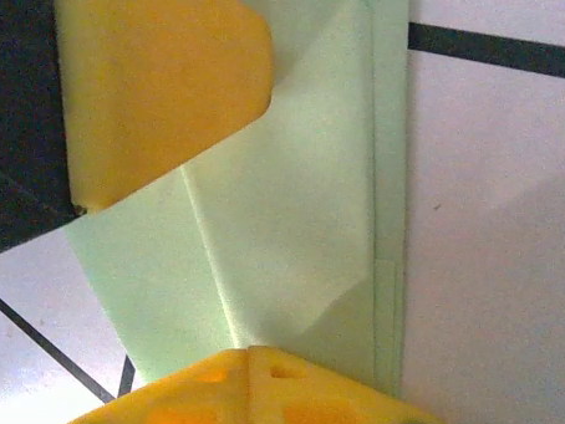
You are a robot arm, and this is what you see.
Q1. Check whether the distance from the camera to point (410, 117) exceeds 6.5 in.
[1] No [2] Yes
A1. [1] No

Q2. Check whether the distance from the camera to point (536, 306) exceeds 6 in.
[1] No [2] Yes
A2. [1] No

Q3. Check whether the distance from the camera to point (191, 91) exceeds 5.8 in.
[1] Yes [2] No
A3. [2] No

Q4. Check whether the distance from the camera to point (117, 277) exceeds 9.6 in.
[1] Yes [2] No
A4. [2] No

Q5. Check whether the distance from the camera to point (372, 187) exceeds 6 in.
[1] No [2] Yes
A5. [1] No

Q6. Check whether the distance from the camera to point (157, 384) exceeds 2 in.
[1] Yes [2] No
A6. [1] Yes

